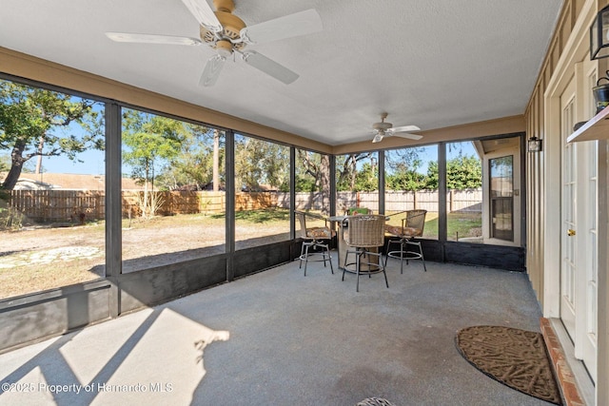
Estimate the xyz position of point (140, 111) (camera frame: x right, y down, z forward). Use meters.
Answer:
(-1.89, -1.05, 3.19)

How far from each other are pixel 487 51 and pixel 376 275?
308cm

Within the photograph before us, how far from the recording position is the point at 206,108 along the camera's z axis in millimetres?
3773

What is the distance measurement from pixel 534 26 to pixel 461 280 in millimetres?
3115

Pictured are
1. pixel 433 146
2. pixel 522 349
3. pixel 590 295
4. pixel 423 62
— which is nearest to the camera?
pixel 590 295

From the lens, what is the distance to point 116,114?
9.65 feet

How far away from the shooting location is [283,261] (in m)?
5.05

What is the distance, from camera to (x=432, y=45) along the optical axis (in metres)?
2.23

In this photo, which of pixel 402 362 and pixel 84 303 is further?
pixel 84 303

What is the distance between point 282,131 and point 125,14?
10.9 ft

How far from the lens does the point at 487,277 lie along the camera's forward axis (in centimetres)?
405

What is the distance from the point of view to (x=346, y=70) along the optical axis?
8.77 ft

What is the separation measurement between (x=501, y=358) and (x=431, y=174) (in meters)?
3.72

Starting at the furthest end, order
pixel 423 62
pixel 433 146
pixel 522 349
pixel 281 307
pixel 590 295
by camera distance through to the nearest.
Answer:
pixel 433 146, pixel 281 307, pixel 423 62, pixel 522 349, pixel 590 295

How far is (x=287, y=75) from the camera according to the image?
2133mm

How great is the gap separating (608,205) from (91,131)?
12.9 ft

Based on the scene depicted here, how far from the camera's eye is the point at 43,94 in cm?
254

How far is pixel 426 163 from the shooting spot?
5266 millimetres

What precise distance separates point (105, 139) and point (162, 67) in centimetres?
100

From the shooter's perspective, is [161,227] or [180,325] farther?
[161,227]

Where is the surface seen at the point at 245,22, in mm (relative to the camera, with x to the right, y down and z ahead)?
(-424, -1288, 1971)

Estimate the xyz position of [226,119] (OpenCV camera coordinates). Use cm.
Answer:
(-114, -123, 407)

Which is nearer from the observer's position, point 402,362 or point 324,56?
point 402,362
